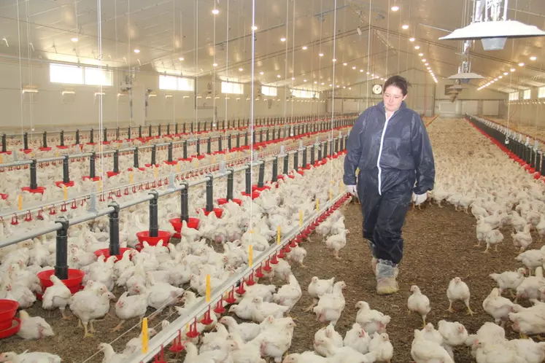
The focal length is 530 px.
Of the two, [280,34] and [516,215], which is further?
[280,34]

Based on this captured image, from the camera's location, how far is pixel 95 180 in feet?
34.6

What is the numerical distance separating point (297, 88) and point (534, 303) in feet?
117

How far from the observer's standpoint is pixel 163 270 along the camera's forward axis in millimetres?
5070

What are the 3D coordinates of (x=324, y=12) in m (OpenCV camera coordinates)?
(1.80, -5.91, 18.59)

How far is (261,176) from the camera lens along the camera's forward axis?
1062 cm

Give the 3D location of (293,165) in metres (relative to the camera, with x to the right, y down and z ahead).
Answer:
(0.56, -0.41, 14.09)

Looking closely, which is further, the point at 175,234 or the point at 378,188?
the point at 175,234

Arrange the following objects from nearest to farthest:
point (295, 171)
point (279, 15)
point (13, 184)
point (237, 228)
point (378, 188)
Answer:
point (378, 188)
point (237, 228)
point (13, 184)
point (295, 171)
point (279, 15)

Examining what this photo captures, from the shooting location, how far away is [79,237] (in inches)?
242

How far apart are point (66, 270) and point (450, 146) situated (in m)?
19.0

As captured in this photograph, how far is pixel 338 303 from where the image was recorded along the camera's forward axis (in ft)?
14.0

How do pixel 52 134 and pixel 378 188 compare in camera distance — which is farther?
pixel 52 134

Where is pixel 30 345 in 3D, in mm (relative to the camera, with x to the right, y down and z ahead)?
(-1816, 1228, 4004)

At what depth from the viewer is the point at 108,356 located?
3.43 metres

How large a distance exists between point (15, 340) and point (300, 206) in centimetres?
473

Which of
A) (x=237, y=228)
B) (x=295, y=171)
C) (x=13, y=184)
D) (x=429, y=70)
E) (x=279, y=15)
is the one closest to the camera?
(x=237, y=228)

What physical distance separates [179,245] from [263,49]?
19547mm

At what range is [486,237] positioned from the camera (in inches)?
258

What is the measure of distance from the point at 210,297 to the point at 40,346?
1.32 m

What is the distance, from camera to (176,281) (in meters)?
5.13

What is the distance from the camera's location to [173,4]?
14.8 meters

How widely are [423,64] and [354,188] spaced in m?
41.8
